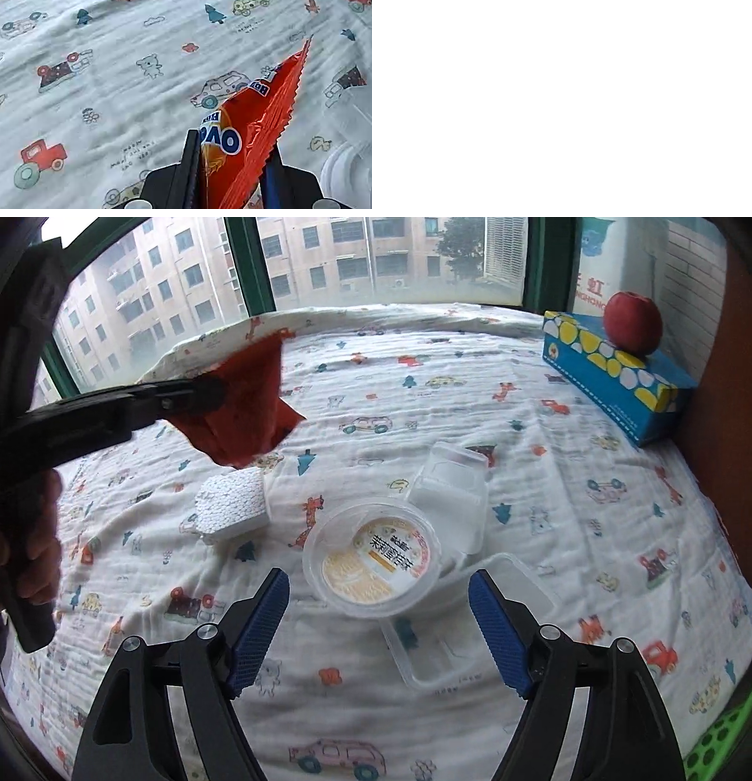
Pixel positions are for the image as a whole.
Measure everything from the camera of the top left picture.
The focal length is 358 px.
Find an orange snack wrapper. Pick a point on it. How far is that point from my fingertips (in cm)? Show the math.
Where the fingertips would meet: pixel (226, 145), depth: about 13.1 cm
Orange snack wrapper: pixel (245, 139), depth: about 10.5 cm
Forward = object depth - fingertip depth = 10.5 - 13.1 = -2.6 cm
Right of the fingertips: about 0.6 cm
Down from the fingertips: about -0.9 cm
Straight-line distance = sqrt(forward^2 + right^2 + down^2) = sqrt((-2.6)^2 + 0.6^2 + (-0.9)^2) = 2.8 cm
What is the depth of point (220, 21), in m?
0.36
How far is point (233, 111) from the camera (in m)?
0.11
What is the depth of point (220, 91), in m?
0.29
